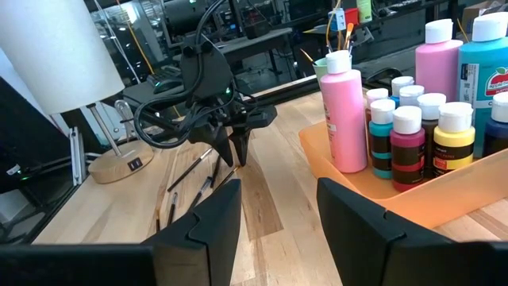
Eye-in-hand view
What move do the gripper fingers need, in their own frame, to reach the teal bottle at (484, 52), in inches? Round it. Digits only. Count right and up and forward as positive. [+9, +2, +7]
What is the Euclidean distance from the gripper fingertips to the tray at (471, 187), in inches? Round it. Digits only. 9
